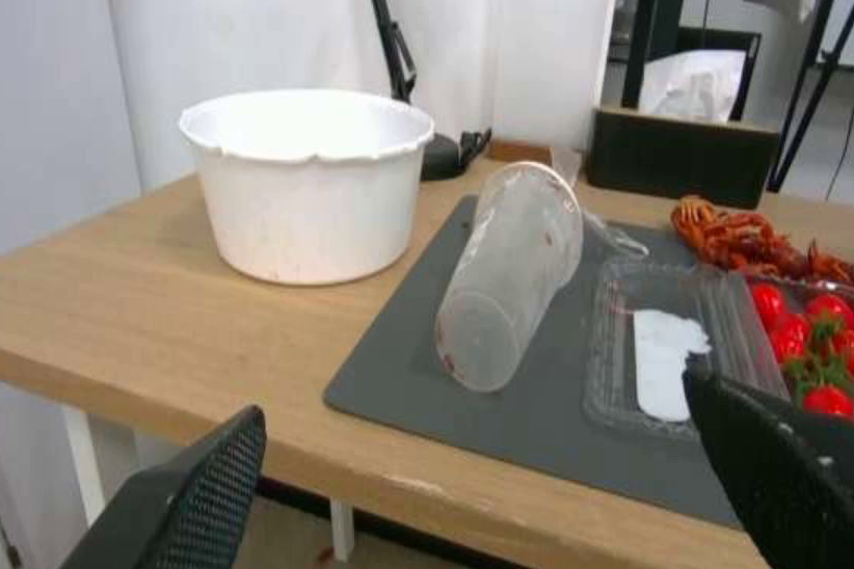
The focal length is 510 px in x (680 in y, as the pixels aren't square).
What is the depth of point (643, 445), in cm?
30.0
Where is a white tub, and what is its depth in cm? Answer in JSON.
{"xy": [310, 171], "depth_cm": 37.8}
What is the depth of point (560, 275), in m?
0.371
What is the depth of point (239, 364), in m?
0.346
